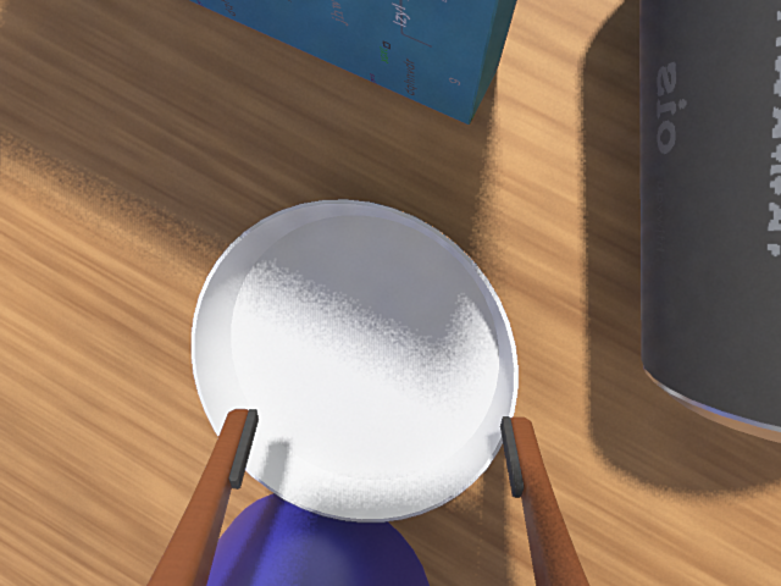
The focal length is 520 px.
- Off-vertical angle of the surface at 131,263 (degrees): 90 degrees
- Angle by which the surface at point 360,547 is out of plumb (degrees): 0 degrees
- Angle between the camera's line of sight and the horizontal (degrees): 73 degrees
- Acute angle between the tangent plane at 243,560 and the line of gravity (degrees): 0 degrees
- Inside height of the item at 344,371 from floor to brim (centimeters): 1.6 cm
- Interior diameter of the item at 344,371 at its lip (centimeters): 10.2 cm
